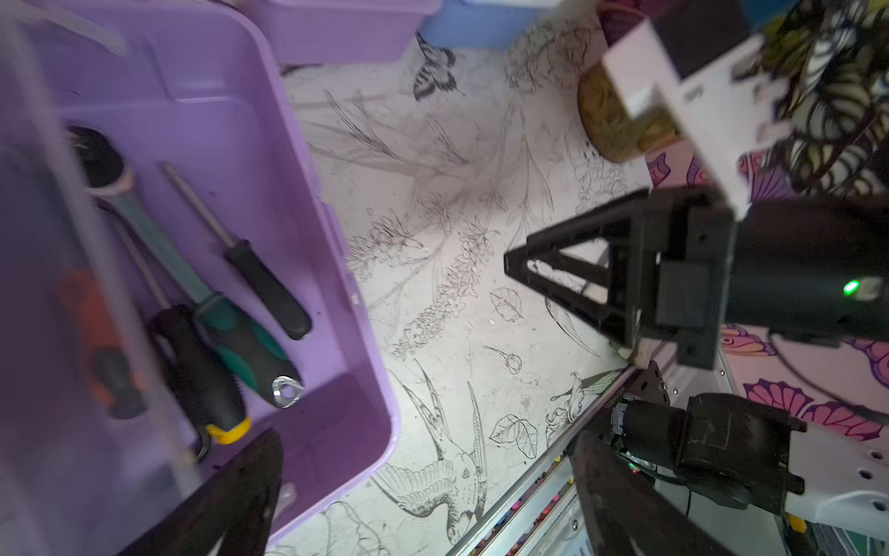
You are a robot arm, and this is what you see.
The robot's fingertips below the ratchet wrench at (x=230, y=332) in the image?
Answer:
Yes.
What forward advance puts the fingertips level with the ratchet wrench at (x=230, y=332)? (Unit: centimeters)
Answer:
10.2 cm ahead.
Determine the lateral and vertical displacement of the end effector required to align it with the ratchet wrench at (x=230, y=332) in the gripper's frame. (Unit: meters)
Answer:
To line the gripper up with the ratchet wrench at (x=230, y=332) in its own frame, it should move 0.129 m to the left and 0.036 m down.
